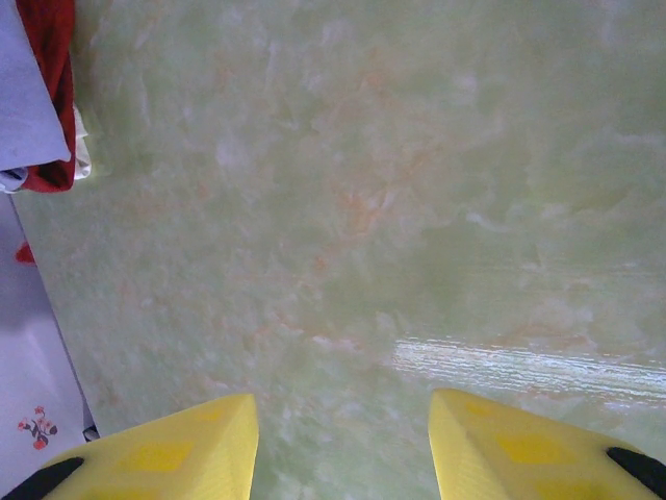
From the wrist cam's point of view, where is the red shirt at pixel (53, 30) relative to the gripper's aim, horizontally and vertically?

24.4 cm to the left; 9.9 cm up

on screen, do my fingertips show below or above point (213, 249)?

below

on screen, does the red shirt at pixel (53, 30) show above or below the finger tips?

above

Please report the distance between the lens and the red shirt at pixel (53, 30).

34.4 cm

